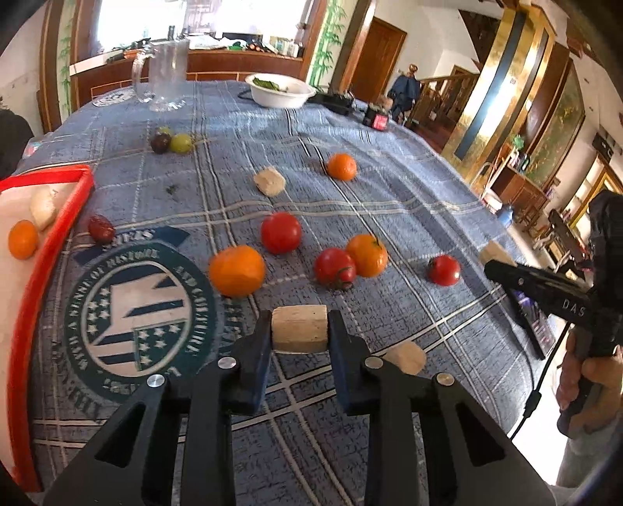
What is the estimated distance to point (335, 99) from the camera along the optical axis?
49.9 centimetres

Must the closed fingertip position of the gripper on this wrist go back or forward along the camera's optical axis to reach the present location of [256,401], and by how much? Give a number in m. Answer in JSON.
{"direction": "back", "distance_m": 0.064}

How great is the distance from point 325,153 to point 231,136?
13.9cm

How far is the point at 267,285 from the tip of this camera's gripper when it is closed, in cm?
4.5

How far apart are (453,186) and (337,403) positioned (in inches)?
17.70

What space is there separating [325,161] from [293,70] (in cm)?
101.1

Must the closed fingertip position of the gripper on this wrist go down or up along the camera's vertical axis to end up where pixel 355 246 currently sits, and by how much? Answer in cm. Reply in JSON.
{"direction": "up", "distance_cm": 4.1}

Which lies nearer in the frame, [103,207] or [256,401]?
[256,401]

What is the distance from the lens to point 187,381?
0.070 metres

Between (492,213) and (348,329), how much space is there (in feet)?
1.342

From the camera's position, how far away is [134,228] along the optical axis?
0.169 m

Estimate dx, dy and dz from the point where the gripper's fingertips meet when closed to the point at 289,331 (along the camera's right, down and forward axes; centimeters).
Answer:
(-0.5, 0.0, -2.4)

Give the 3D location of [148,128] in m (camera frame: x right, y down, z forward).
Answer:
(-0.227, -0.190, 0.270)

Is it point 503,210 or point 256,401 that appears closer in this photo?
point 256,401

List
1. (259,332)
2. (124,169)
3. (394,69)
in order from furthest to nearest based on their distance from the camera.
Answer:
(394,69) → (124,169) → (259,332)

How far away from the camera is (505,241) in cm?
30.0

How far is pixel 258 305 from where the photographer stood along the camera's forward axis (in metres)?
0.155

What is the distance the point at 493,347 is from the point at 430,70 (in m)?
5.196

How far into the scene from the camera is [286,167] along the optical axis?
27.7 centimetres

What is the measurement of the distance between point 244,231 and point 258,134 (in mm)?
210

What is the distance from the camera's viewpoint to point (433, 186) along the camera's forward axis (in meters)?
0.371

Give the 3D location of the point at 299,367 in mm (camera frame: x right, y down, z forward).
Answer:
(0, 67, 133)

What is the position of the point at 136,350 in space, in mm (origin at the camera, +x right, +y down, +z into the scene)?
(-99, 58, 113)

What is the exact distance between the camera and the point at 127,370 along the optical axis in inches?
4.06

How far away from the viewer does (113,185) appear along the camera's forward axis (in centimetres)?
19.3

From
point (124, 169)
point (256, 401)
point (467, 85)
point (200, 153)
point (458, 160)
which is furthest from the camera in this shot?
point (467, 85)

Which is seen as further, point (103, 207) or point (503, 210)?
point (503, 210)
